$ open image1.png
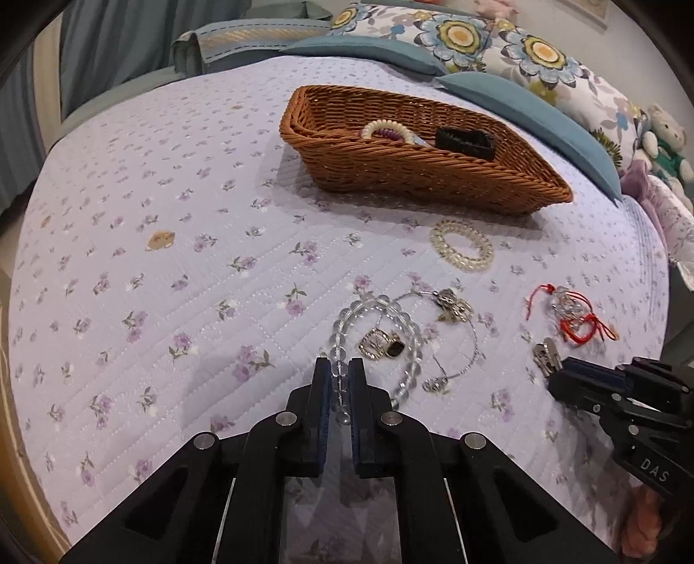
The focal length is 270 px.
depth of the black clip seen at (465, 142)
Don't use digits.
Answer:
twenty-three centimetres
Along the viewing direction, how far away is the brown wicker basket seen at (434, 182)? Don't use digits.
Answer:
twenty centimetres
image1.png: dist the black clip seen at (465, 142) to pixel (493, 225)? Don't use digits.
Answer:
ten centimetres
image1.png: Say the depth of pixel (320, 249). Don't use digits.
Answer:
seventeen centimetres
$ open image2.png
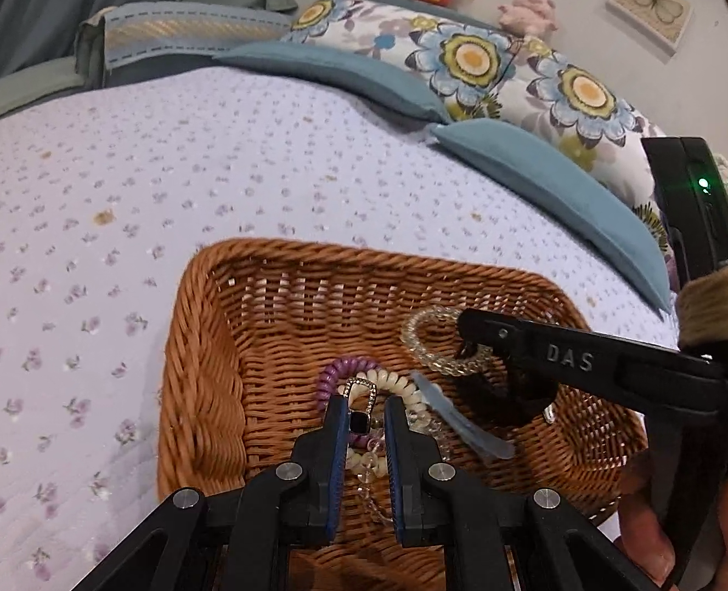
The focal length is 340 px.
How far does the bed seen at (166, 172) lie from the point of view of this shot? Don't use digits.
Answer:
thirty-one centimetres
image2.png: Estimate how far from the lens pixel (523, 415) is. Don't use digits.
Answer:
eighteen centimetres
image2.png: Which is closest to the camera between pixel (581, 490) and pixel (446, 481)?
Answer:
pixel (446, 481)
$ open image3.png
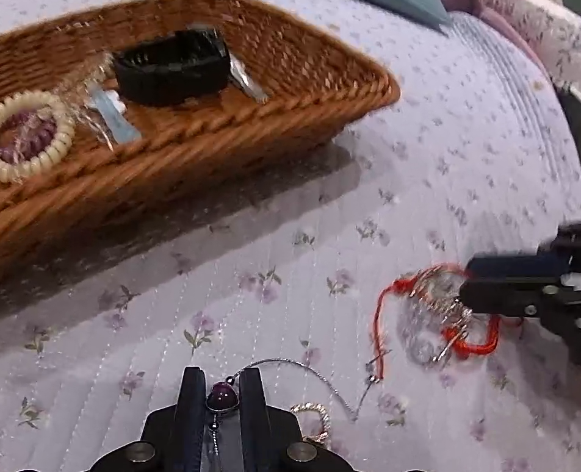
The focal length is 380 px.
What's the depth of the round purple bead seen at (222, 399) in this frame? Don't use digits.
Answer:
twelve centimetres
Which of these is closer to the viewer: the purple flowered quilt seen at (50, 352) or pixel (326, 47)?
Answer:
the purple flowered quilt seen at (50, 352)
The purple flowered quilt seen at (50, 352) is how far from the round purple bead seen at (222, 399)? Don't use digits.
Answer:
seven centimetres
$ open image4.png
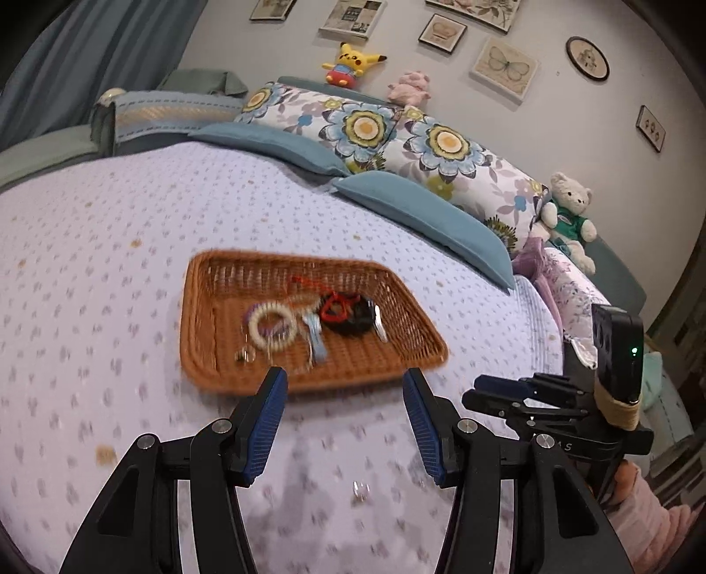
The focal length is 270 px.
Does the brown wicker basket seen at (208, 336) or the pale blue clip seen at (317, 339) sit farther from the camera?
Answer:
the pale blue clip
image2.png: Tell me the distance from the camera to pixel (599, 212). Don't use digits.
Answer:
fifty-six centimetres
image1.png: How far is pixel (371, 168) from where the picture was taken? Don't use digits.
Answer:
eighteen centimetres
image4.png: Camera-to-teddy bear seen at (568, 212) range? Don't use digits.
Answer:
eighty-eight centimetres
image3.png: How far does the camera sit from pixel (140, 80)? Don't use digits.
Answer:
nineteen centimetres
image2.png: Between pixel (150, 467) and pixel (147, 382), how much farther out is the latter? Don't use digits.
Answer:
three centimetres
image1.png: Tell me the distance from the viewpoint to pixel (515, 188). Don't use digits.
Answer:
eighteen centimetres
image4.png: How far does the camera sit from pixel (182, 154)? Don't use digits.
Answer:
seventy-one centimetres
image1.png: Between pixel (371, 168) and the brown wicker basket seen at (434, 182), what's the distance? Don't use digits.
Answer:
six centimetres
